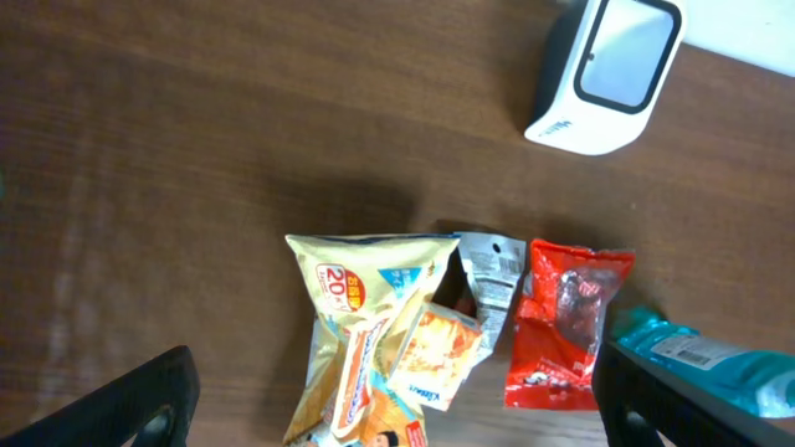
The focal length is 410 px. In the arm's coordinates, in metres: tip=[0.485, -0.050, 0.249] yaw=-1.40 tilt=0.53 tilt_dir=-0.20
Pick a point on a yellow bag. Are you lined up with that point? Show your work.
Yellow bag: at (360, 335)
Spot straight below the gripper: (339, 280)
Gap right in the picture ≈ 0.015 m
Gap up in the picture ≈ -0.037 m
Picture right, in the arm's axes = (cos(yaw), sin(yaw)) = (cos(-1.40), sin(-1.40)) = (0.170, -0.985)
Picture up, in the arm's axes = (-sin(yaw), cos(yaw)) = (0.985, 0.170)
Move = gap right * picture right + gap up * picture up = 0.015 * (0.170, -0.985) + (-0.037) * (0.985, 0.170) = (-0.034, -0.021) m
Goal = tip + move = (0.485, -0.050) + (-0.034, -0.021) = (0.451, -0.071) m
Length of the move = sqrt((-0.034)^2 + (-0.021)^2) = 0.040 m
Lined up (within 0.02 m)? 0.040 >= 0.02, so no
